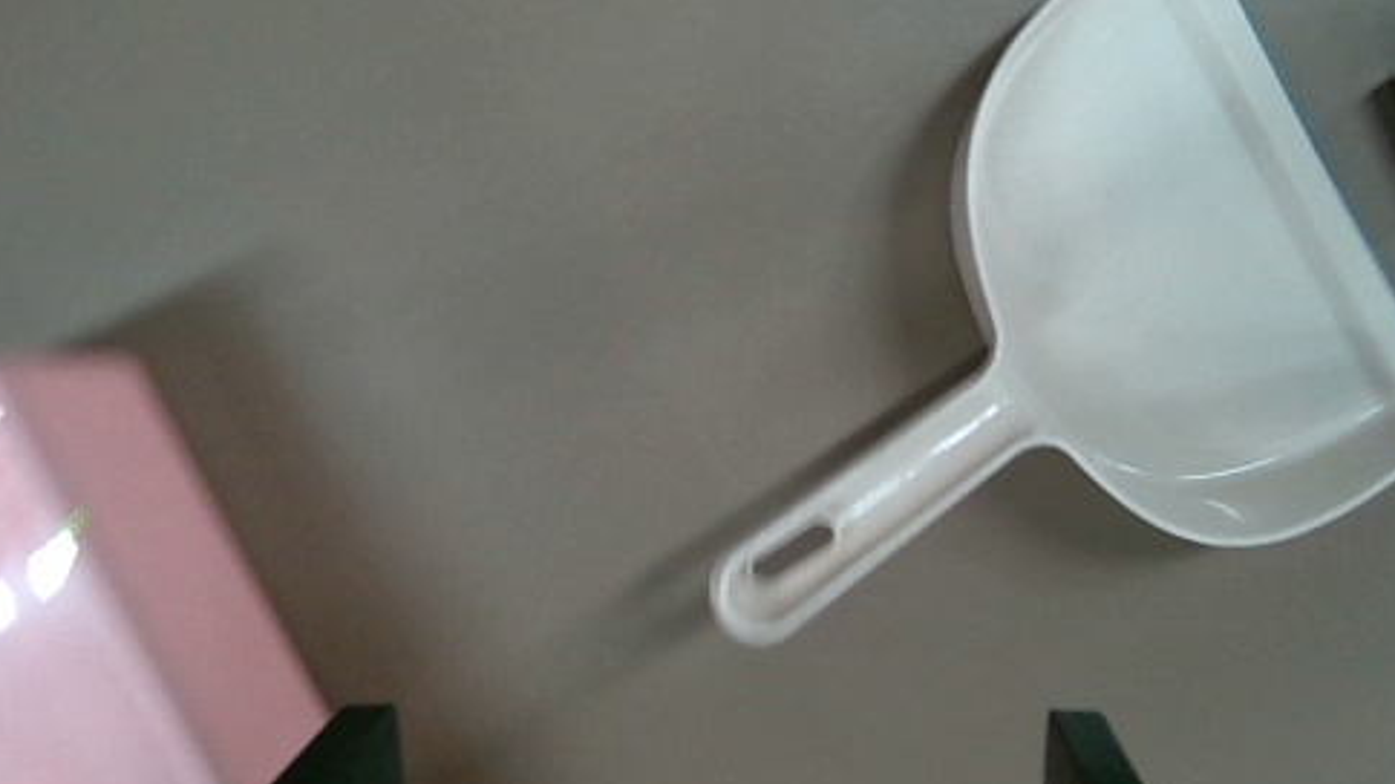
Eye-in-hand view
in this photo, which way does the pink bin at (87, 690) have to slide to end up at the handle at (773, 580): right or left?
Options: left | right
Answer:
right
Does the handle at (773, 580) span more than 0.02 m in width?
Options: No | Yes
Answer:
Yes
